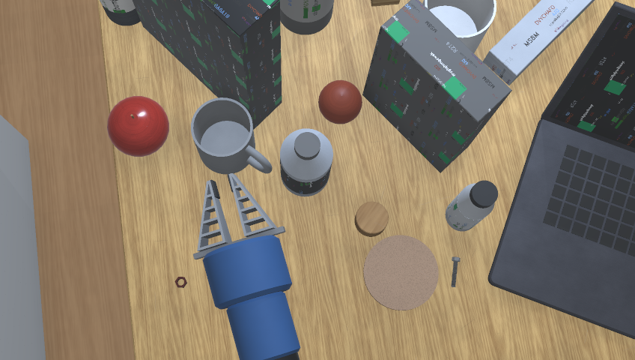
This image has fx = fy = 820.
The camera's distance to the coaster seen at (400, 272) is greater than its distance to the box seen at (431, 85) by 14.9 cm.
The depth of the bottle seen at (472, 205) is 94.8 cm.
From the lens, the bolt seen at (454, 270) is about 103.3 cm away.
Pixel (228, 90) sits 100.0 cm from the camera.
Along the camera's viewing axis, pixel (502, 358) is 101.6 cm out.
From where the picture was taken, pixel (603, 315) is about 102.1 cm away.
